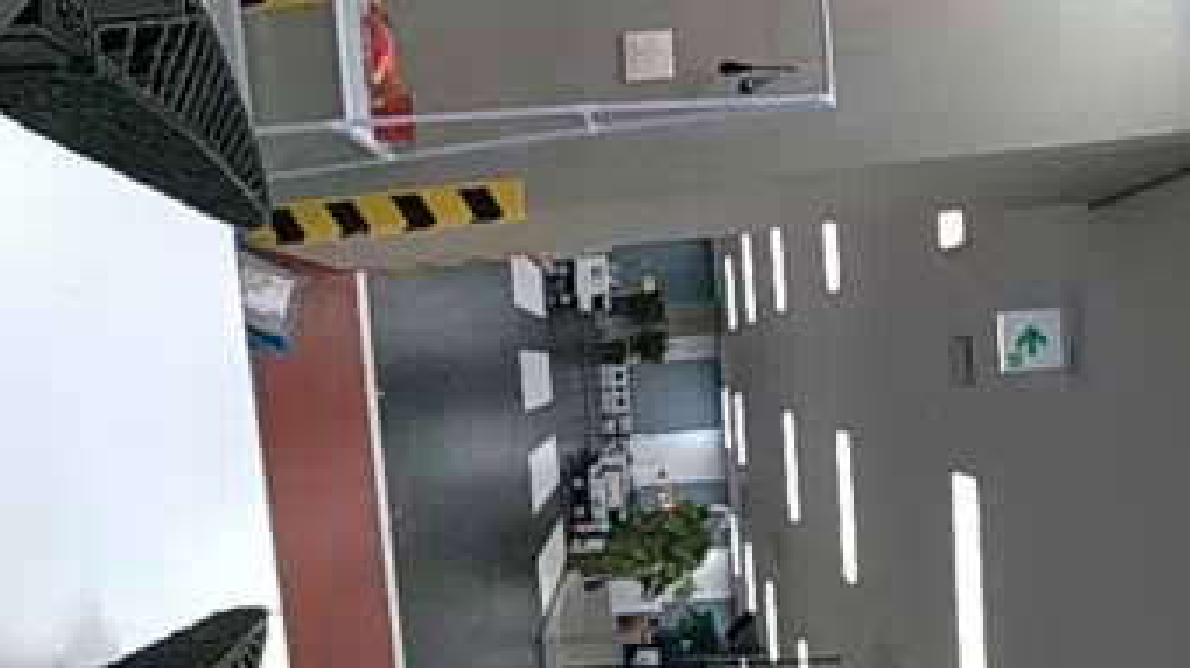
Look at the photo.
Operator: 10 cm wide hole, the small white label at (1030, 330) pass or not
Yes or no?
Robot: no
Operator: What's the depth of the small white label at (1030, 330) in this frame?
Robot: Roughly 279.8 cm.
